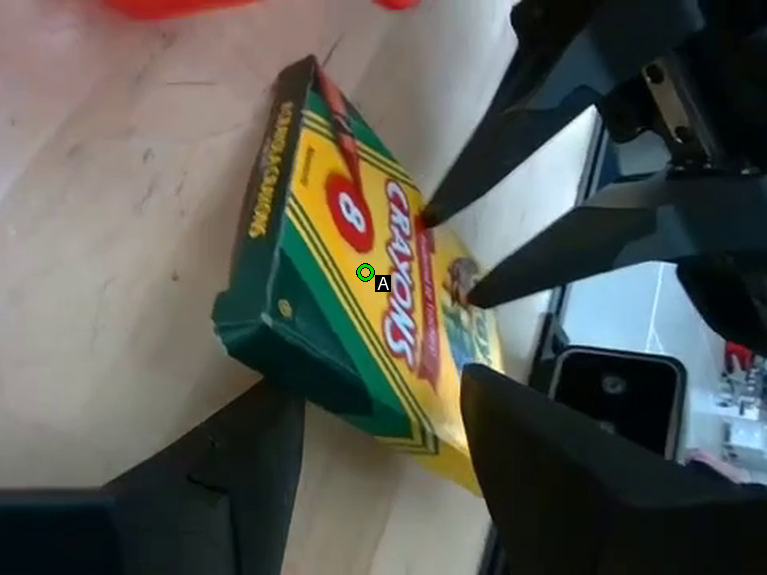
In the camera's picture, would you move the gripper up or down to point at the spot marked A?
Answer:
up
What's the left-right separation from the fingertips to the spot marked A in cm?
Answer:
left by 0.4
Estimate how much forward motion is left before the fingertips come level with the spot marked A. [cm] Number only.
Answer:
0.7
